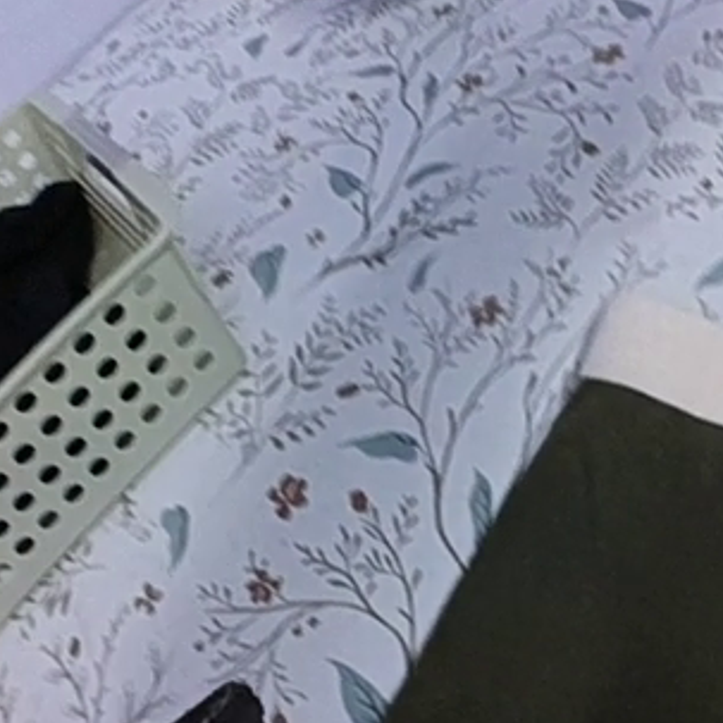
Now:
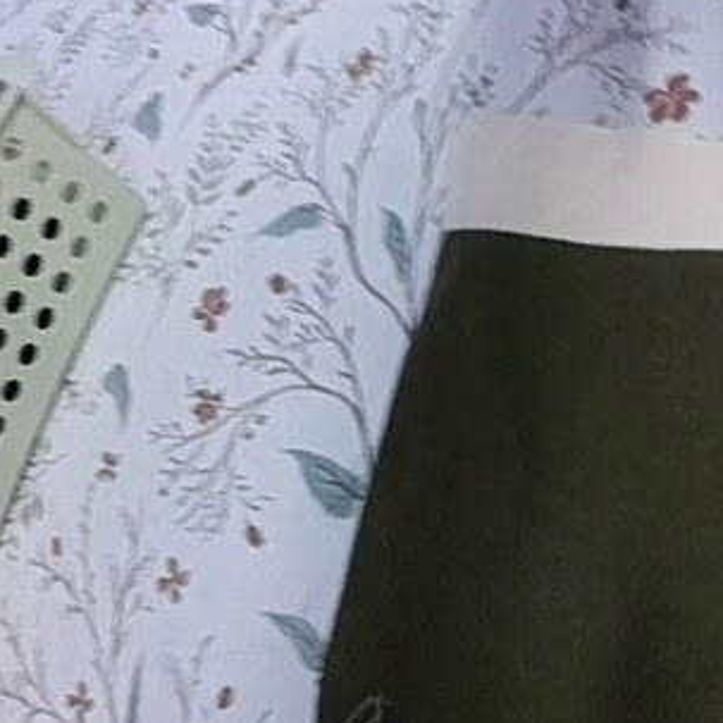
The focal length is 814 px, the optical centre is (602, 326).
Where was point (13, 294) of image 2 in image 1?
[104, 412]
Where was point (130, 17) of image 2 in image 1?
[270, 149]
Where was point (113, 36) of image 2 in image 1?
[249, 161]
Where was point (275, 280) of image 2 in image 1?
[357, 496]
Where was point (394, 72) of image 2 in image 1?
[516, 334]
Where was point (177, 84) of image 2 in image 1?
[303, 247]
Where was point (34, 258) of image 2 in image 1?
[133, 386]
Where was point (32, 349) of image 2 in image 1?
[103, 463]
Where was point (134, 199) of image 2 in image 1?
[236, 352]
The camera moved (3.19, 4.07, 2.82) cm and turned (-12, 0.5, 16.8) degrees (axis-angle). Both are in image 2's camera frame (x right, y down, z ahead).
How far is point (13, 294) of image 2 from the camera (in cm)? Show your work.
Match in image 1: (104, 412)
Lens distortion: too large to triangulate
Depth ≈ 23.7 cm
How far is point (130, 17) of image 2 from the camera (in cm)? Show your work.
Match in image 1: (270, 149)
Lens distortion: too large to triangulate
Depth ≈ 35.8 cm
